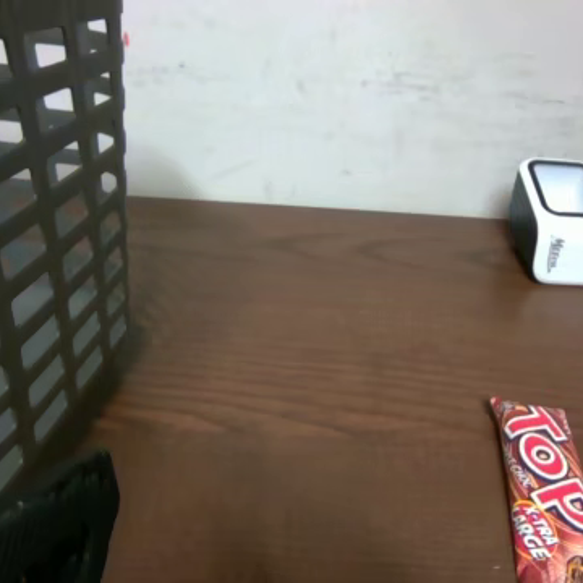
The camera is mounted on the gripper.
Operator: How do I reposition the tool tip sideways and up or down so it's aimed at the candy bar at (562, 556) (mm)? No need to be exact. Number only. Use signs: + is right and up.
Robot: (96, -151)
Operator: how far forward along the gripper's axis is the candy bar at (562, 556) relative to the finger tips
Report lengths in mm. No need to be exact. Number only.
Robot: 99
